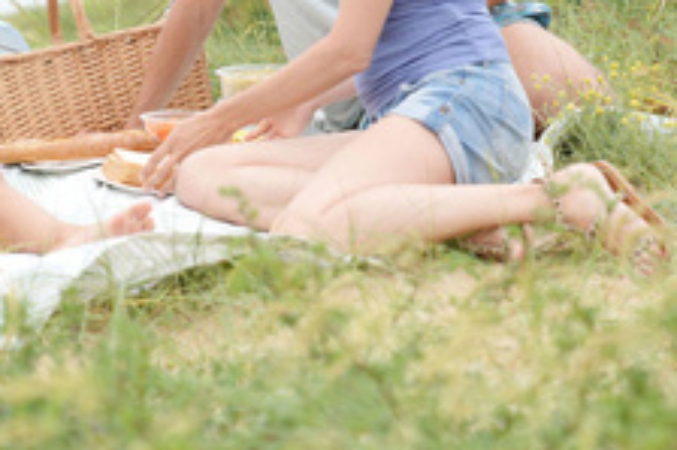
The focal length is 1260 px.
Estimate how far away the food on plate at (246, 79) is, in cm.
501.6
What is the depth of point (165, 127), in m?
4.66
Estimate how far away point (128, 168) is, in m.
4.45
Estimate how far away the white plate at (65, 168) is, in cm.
477.7
